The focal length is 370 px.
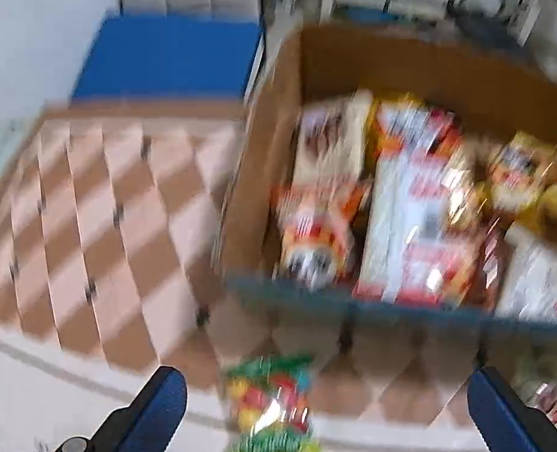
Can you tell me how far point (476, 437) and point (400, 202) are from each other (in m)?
0.198

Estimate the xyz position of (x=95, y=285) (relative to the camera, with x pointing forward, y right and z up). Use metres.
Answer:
(0.313, -0.173, -0.051)

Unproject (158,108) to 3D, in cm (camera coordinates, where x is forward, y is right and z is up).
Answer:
(41.2, -14.6, 14.2)

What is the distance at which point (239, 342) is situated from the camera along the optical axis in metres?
0.278

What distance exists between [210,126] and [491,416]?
37.1 cm

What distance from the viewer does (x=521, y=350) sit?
24.9 cm

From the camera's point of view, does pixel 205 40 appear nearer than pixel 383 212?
No

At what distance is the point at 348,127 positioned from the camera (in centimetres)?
30.7

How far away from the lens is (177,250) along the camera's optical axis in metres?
0.323

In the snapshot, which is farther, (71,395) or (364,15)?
(364,15)

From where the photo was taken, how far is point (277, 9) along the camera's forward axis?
178.3 centimetres

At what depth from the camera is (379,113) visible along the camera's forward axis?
323mm

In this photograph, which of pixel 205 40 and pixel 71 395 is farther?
pixel 205 40

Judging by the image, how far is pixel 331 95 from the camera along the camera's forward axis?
38.1 centimetres

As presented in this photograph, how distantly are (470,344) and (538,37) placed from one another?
2.253 metres

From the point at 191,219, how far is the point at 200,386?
0.492 ft

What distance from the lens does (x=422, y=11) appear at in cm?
158.3

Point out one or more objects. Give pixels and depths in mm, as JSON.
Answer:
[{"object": "open cardboard box", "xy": [262, 169], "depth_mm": 272}, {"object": "table mat", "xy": [83, 229], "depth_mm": 344}]
